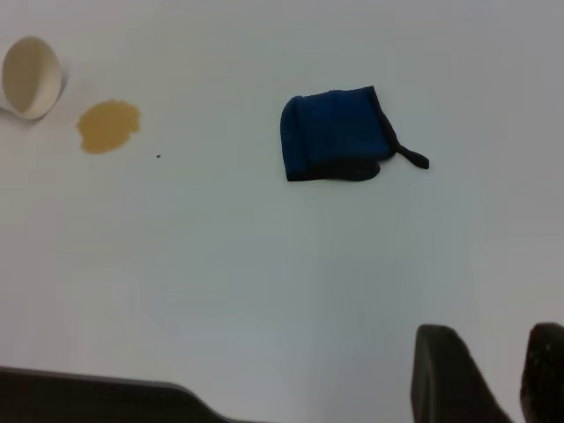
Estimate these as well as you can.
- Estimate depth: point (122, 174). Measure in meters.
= 0.585
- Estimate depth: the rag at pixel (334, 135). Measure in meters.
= 0.596
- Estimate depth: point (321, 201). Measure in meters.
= 0.565
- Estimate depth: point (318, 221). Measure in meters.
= 0.552
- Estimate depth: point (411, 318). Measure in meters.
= 0.495
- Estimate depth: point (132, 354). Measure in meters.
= 0.478
